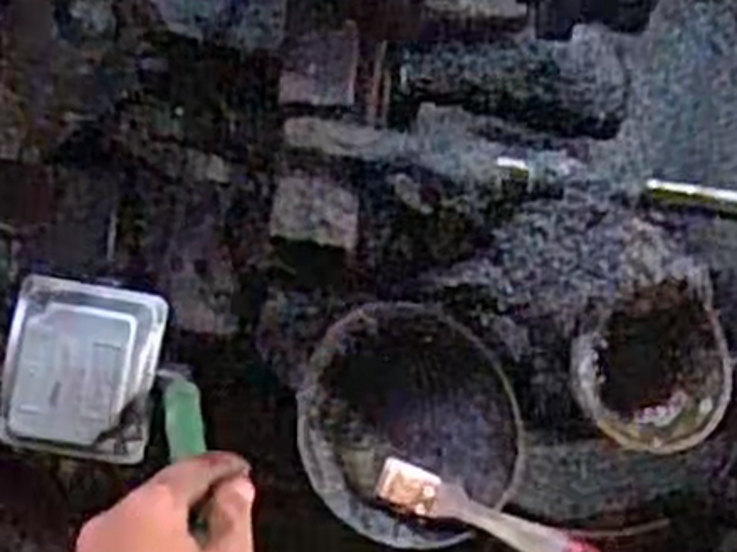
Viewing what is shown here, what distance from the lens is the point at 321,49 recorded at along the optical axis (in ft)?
1.990

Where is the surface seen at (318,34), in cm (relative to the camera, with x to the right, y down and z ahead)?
(-2.3, -11.2, 60.4)

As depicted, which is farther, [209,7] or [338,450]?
[338,450]

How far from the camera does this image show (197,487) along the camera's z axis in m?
0.549

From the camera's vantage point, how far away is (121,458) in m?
0.664

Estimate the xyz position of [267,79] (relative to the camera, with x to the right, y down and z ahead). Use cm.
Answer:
(-4.7, -9.2, 61.2)

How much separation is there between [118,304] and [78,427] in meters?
0.064

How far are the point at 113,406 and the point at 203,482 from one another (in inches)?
4.49

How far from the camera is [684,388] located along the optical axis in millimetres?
651

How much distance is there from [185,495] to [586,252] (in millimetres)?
221

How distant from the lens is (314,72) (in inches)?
24.01

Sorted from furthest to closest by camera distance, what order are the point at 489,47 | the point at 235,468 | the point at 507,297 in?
the point at 489,47
the point at 507,297
the point at 235,468

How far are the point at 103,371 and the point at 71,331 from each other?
0.025m

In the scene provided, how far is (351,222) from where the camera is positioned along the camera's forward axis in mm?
622

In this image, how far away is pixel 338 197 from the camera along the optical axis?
2.030 ft

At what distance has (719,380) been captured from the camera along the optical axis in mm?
648

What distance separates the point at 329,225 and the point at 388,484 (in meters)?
0.143

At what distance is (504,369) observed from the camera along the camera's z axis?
0.664 meters

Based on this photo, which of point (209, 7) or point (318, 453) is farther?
point (318, 453)

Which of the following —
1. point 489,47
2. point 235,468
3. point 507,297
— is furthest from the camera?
point 489,47

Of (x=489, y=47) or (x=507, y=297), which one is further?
(x=489, y=47)

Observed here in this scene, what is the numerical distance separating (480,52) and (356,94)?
118mm

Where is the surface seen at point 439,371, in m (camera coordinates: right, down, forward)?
(0.037, 0.051, 0.674)
